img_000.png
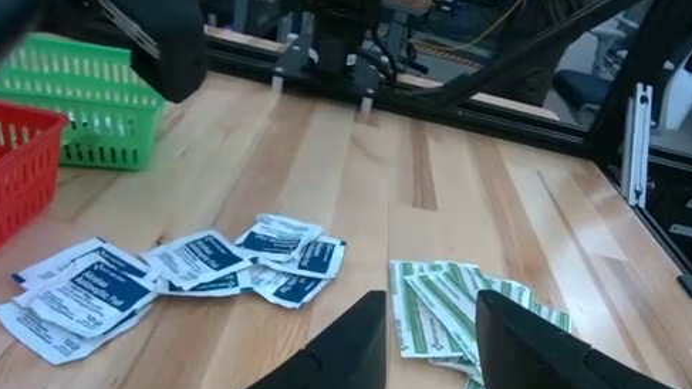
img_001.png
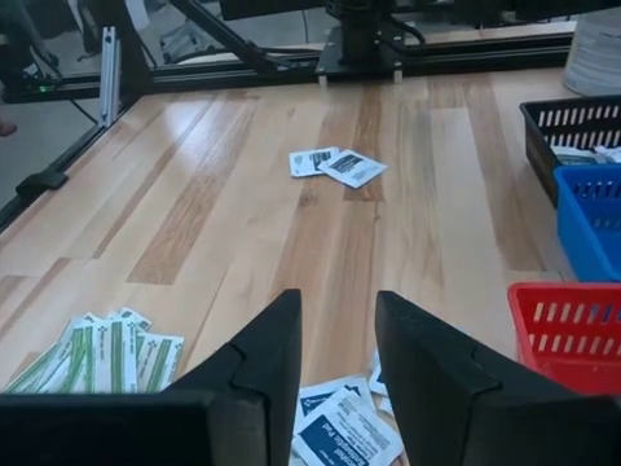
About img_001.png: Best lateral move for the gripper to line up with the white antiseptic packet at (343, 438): right.
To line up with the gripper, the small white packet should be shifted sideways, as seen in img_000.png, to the right.
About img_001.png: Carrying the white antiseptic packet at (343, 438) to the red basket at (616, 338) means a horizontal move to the right in the frame.
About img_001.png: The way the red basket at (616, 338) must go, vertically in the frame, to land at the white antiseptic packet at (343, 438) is down.
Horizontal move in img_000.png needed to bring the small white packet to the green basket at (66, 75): left.
